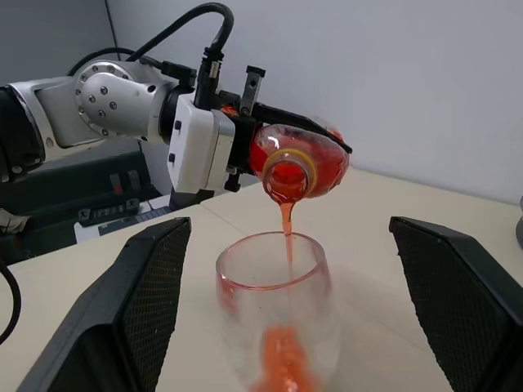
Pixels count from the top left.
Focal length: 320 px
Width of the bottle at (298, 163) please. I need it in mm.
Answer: 45 mm.
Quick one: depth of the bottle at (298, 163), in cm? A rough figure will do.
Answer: 19 cm.
